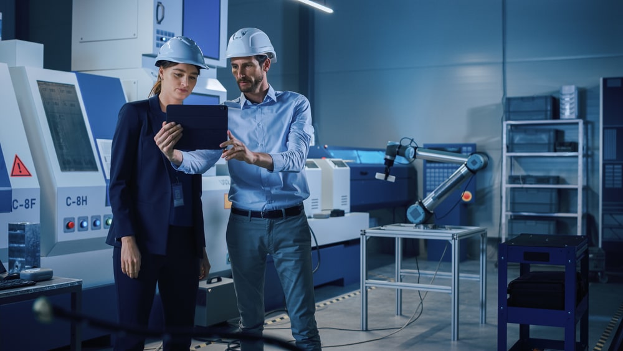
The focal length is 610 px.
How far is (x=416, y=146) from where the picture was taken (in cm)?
425

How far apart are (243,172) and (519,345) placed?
6.71ft

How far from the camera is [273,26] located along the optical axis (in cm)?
859

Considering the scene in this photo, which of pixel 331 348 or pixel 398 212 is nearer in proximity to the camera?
pixel 331 348

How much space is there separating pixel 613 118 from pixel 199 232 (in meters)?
5.50

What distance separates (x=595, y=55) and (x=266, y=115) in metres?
5.79

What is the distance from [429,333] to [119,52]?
106 inches

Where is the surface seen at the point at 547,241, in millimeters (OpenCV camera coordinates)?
(1211, 339, 3152)

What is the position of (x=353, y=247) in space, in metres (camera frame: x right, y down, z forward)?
(0.39, 0.67, 5.73)

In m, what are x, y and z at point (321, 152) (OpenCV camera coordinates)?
(0.10, -0.22, 5.82)

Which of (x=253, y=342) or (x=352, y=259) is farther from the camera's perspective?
(x=352, y=259)

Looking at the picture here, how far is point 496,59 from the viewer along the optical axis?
24.3 ft

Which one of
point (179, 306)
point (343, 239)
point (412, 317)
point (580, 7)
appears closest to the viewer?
point (179, 306)

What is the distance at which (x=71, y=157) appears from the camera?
323 centimetres

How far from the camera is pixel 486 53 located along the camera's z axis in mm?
7461

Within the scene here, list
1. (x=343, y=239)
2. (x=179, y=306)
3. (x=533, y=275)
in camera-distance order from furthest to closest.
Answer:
(x=343, y=239)
(x=533, y=275)
(x=179, y=306)

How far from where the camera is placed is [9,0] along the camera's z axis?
789 cm

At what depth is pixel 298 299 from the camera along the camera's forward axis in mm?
2268

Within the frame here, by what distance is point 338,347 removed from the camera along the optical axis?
3.64m

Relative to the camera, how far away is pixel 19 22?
8.20 metres

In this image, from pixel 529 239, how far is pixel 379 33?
17.5ft

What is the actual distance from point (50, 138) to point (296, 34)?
583 centimetres
